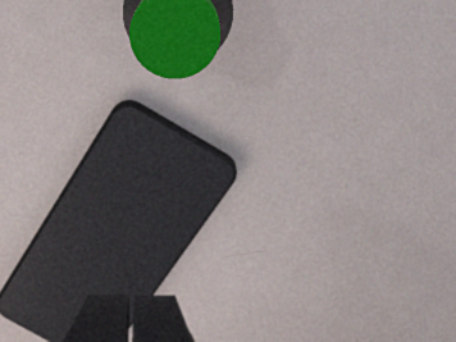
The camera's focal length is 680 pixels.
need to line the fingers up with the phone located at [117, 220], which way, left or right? In this image, the phone located at [117, 220] sits on the gripper's left.
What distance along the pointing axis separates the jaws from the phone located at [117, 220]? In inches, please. Along the gripper's pointing direction, the phone located at [117, 220] lies ahead of the fingertips by 8.6 inches.
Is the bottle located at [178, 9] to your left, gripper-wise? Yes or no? no
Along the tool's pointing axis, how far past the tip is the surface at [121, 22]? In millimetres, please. The along-axis distance from the fingertips to the surface at [121, 22] works out to 244 millimetres.
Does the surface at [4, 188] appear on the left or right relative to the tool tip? From the hand's current position, the surface at [4, 188] is to the left.
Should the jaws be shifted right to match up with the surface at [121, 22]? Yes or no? no
